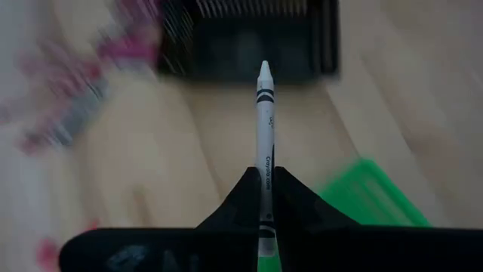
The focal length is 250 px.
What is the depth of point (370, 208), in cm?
20.0
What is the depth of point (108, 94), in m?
0.271
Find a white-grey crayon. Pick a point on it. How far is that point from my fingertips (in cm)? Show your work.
Where the fingertips would meet: pixel (265, 180), depth ≈ 11.0 cm
White-grey crayon: pixel (266, 95), depth ≈ 11.7 cm
Forward = object depth − fingertip depth = 11.7 − 11.0 = 0.7 cm
Right of the fingertips ≈ 0.1 cm
Down from the fingertips ≈ -3.9 cm
Total distance = √(forward² + right² + down²) = √(0.7² + 0.1² + (-3.9)²) = 4.0 cm
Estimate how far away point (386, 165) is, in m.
0.231
